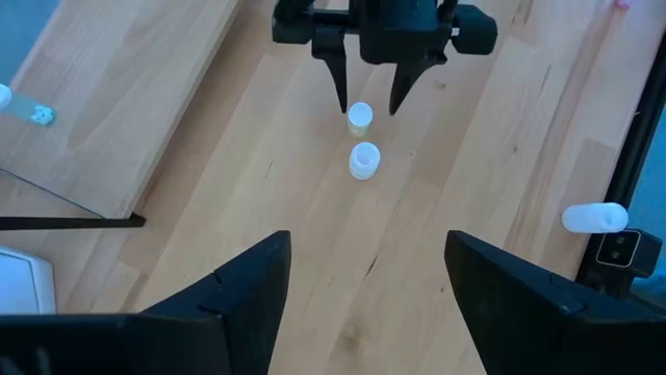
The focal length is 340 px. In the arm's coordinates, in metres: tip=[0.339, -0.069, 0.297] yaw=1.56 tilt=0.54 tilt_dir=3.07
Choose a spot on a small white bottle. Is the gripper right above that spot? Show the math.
Small white bottle: at (595, 218)
Where the gripper would land: (336, 253)
Offset right in the image ≈ 0.282 m
Offset up in the image ≈ 0.036 m
Image right, in the arm's axes = (cos(yaw), sin(yaw)) = (cos(1.56), sin(1.56)) = (0.011, 1.000)
Image up, in the arm's axes = (-sin(yaw), cos(yaw)) = (-1.000, 0.011)
Move = offset right × image right + offset up × image up = 0.282 × (0.011, 1.000) + 0.036 × (-1.000, 0.011) = (-0.033, 0.282) m
Target = tip + move = (0.339, -0.069) + (-0.033, 0.282) = (0.306, 0.213) m
Distance to move = √((-0.033)² + 0.282²) = 0.284 m
Lined up (within 0.02 m)? 0.284 ≥ 0.02, so no
